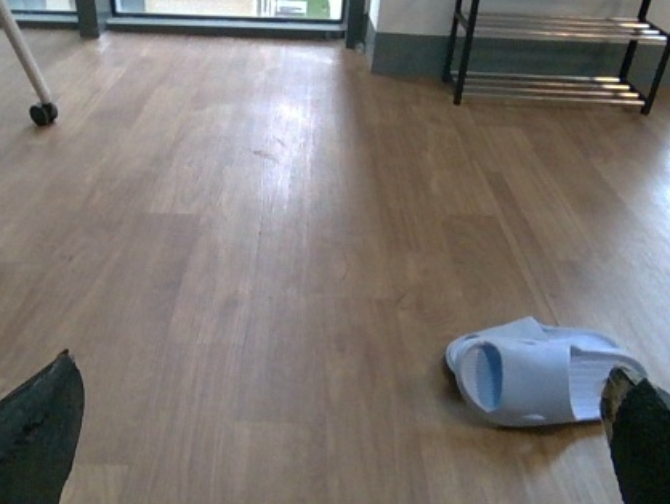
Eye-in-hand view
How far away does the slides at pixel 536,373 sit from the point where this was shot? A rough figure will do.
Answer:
0.72 m
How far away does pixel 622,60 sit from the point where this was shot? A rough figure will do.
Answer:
1.83 m
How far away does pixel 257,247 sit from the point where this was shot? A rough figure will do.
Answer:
1.01 m
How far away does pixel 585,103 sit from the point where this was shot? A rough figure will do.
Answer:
1.68 m
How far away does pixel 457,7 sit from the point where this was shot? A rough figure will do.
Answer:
1.70 m
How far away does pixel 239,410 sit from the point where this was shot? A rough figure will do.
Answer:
0.72 m
